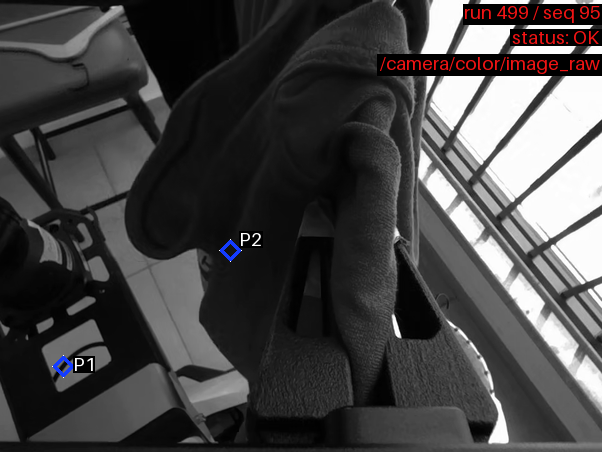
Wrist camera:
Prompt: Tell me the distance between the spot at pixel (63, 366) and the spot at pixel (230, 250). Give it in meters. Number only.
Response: 0.402

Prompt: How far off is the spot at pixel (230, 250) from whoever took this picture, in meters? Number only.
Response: 0.160

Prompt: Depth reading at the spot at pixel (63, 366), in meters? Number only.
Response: 0.452

